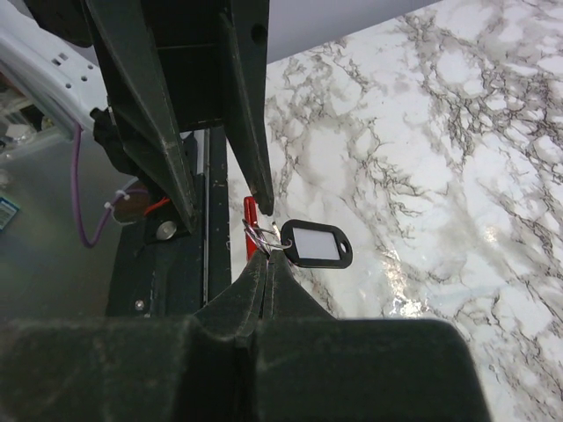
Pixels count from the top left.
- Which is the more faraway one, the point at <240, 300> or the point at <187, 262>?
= point at <187, 262>
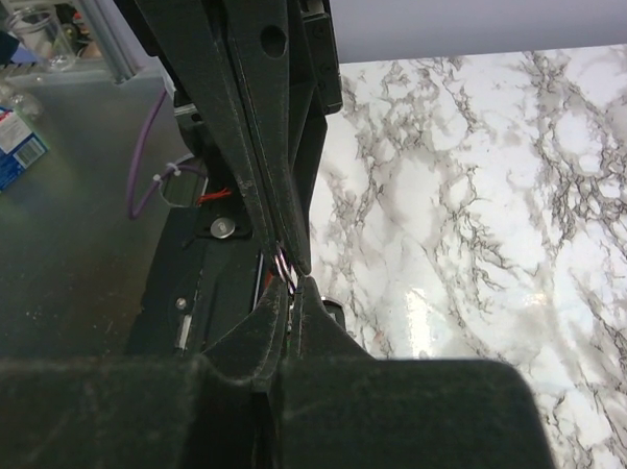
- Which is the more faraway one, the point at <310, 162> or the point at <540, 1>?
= point at <540, 1>
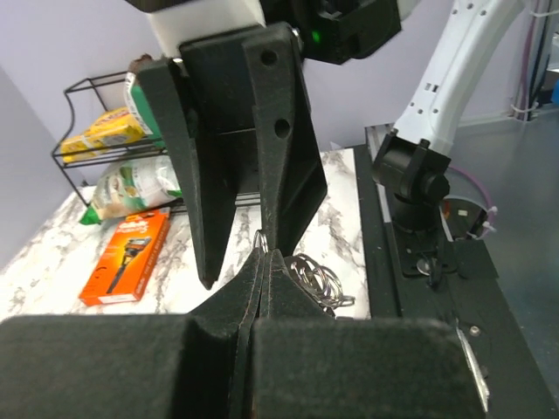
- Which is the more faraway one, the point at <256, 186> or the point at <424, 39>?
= point at <424, 39>
